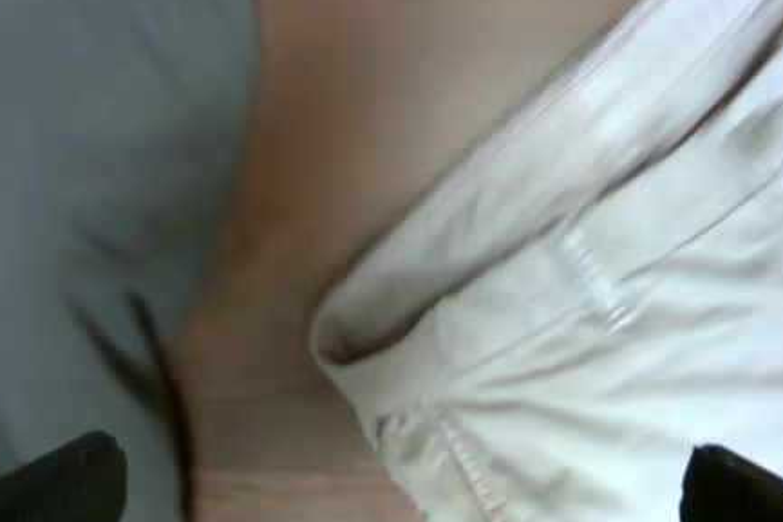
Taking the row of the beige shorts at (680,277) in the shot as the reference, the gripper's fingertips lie below it.
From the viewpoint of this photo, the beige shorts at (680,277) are 28.8 cm away.
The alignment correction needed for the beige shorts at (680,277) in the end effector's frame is 13.4 cm to the right and 6.3 cm down.
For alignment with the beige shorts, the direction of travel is right.
